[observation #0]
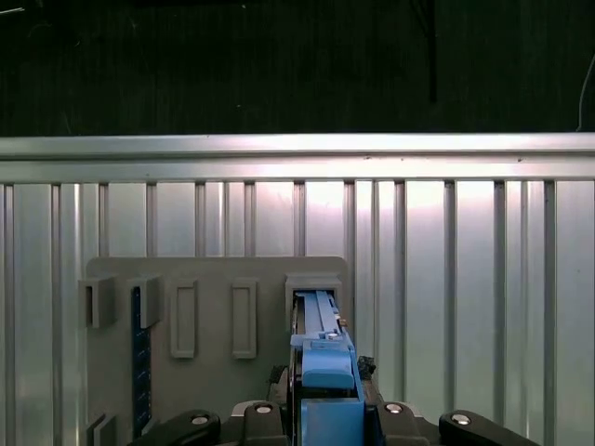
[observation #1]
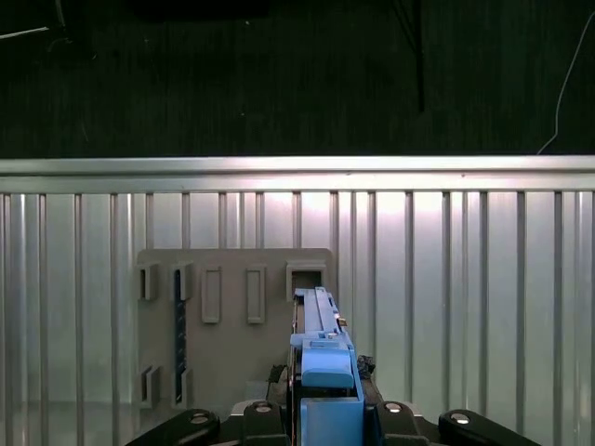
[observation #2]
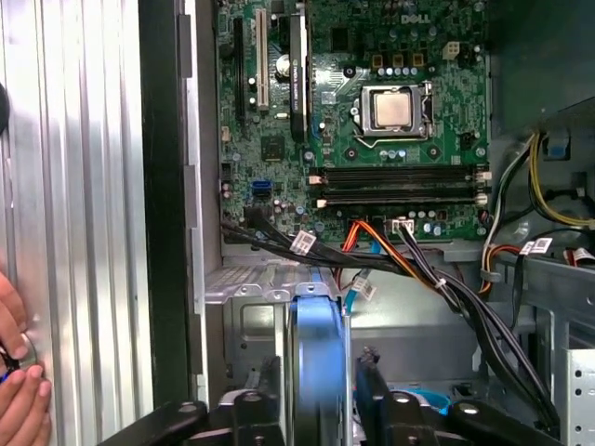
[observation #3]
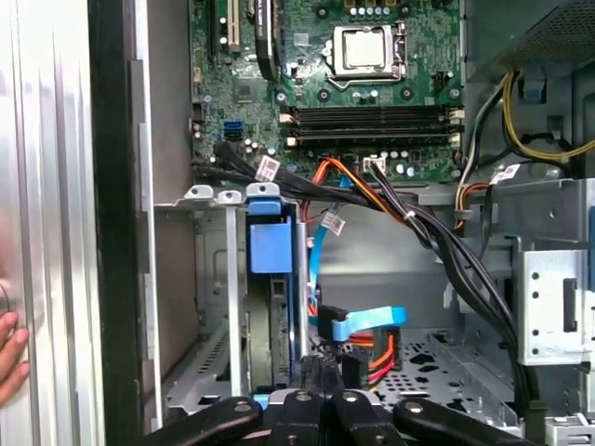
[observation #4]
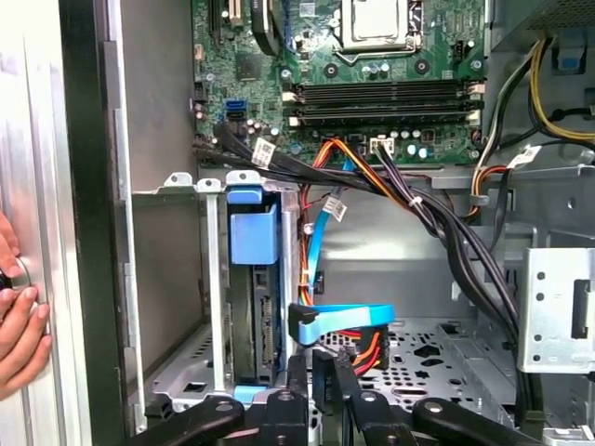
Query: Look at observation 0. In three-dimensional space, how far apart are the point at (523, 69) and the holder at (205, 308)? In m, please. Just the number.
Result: 1.258
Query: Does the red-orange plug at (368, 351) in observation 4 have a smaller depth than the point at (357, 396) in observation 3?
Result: nope
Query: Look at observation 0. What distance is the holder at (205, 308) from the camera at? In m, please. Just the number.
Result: 0.284
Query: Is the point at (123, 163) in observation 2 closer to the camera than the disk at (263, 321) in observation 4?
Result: nope
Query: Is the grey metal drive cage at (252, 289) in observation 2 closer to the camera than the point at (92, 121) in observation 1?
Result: yep
